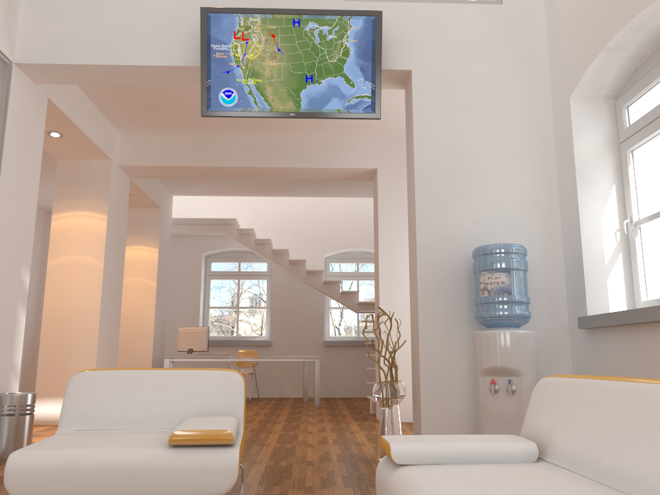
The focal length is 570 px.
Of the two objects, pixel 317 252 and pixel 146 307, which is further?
pixel 317 252

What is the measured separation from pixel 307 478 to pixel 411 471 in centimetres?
176

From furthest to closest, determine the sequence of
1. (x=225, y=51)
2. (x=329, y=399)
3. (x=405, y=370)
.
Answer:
(x=329, y=399)
(x=405, y=370)
(x=225, y=51)

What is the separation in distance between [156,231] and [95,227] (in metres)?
2.27

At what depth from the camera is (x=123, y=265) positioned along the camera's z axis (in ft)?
23.5

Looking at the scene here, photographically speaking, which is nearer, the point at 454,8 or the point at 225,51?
the point at 225,51

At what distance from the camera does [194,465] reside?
91.5 inches

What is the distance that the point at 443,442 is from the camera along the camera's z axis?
204 cm

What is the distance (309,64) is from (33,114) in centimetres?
240

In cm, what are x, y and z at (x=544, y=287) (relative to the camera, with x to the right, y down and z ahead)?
(162, 30, 429)

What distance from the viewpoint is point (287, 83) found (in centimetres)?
440

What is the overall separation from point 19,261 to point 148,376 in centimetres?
231

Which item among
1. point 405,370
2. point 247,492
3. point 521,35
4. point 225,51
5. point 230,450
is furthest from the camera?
point 405,370

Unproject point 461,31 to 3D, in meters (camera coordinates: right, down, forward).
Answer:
(1.08, -1.76, 4.67)

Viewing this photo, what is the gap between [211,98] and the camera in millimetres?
4397

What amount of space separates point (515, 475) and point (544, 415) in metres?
0.47

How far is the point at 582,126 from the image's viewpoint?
4.22 meters

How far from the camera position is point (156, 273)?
8707mm

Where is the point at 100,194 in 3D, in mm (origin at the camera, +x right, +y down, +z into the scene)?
(-2662, -609, 6623)

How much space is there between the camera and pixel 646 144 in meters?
3.93

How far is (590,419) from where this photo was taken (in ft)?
6.04

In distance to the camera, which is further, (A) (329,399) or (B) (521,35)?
(A) (329,399)

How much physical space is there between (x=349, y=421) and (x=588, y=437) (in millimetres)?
4902
